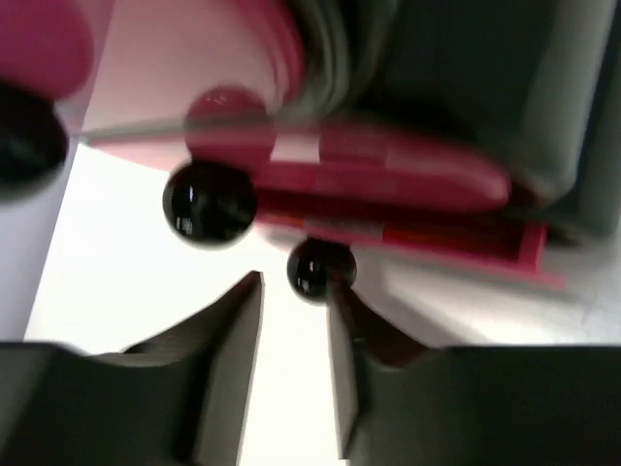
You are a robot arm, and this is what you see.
Input: How far into the scene is the spot at (224, 342), counting from the camera?
Output: about 83 millimetres
Input: Which lies at a shorter distance from the camera: the spot at (361, 430) or the pink-red drawer fronts at pixel (388, 184)?
Output: the spot at (361, 430)
Input: From the camera, how far is the spot at (443, 361)?
Output: about 33 millimetres
